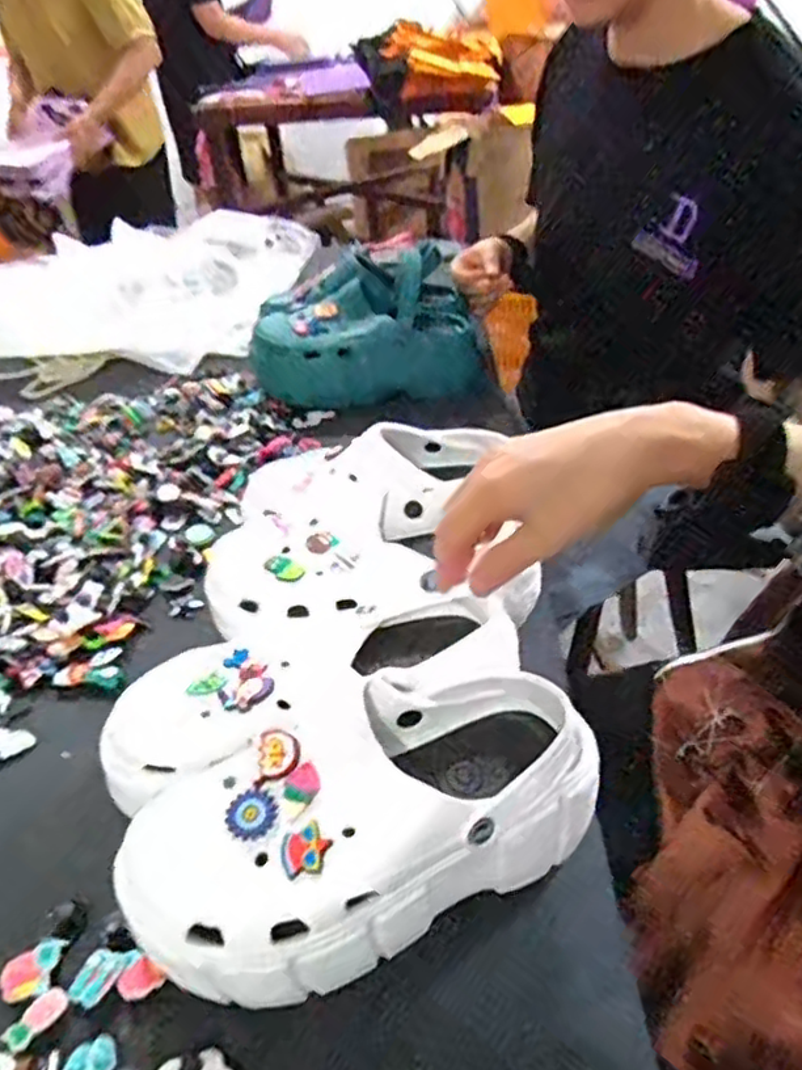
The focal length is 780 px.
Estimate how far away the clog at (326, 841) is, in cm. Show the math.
Endpoints: (137, 943), (573, 705)
True size ~ 26.8 cm
Size in pixels = sqrt((573 - 137)**2 + (943 - 705)**2) = 497 px
Distance = focal length * true size / size in pixels = 780 * 26.8 / 497 = 42.1 cm
